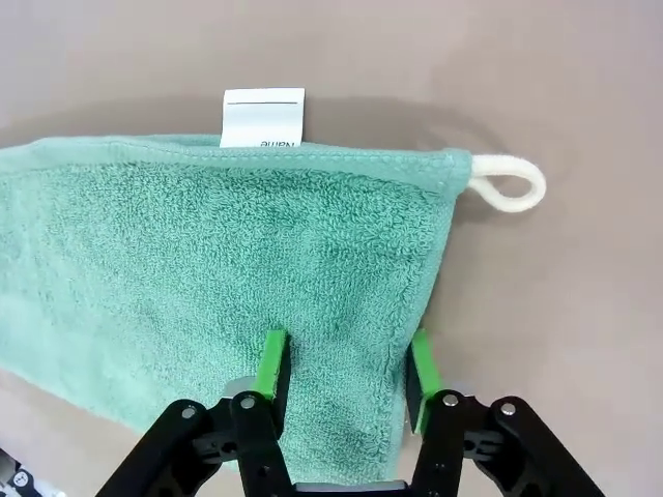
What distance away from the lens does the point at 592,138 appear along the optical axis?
0.110 m

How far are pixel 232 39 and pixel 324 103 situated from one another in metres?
0.044

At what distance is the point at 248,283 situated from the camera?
0.460ft

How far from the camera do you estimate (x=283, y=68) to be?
4.80 inches

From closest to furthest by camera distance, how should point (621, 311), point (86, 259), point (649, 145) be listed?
point (649, 145), point (621, 311), point (86, 259)

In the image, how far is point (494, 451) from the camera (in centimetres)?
8.9

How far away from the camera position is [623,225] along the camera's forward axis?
11.8 cm

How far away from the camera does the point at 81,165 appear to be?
0.450 ft

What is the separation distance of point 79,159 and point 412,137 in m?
0.140

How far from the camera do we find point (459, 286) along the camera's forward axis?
140mm

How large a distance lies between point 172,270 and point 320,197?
0.071 meters

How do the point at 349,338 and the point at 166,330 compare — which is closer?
the point at 349,338

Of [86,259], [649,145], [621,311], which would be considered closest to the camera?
[649,145]

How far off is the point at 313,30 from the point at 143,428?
21.9 centimetres

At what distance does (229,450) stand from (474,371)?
10.8 cm

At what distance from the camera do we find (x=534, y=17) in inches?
3.90

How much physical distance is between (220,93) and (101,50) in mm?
70

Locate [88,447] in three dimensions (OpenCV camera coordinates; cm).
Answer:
(-21.7, 16.8, 25.1)

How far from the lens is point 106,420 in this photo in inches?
8.76

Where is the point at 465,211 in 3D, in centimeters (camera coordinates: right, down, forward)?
(4.7, -1.7, 12.9)

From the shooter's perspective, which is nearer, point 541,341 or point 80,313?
point 541,341

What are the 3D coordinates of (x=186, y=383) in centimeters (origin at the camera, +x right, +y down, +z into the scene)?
(-7.1, 6.1, 16.6)
